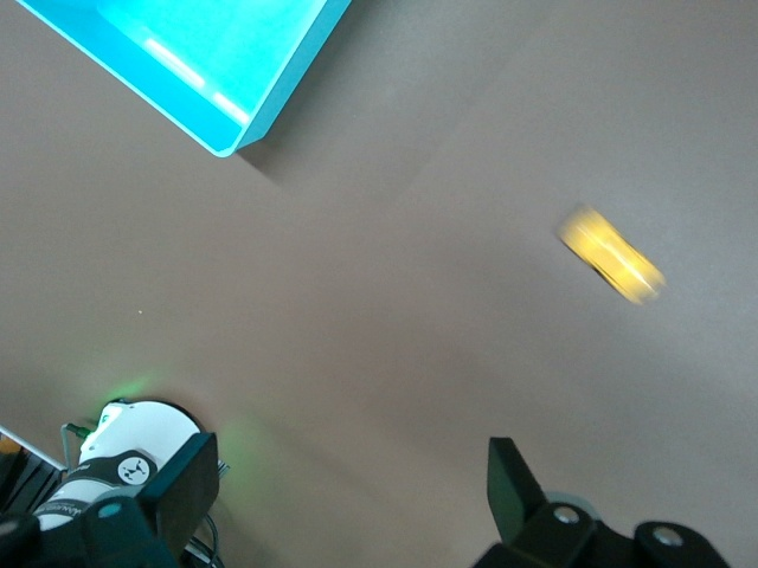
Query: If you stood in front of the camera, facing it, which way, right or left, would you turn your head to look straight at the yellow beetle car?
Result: Left.
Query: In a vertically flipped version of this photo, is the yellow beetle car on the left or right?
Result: Right.
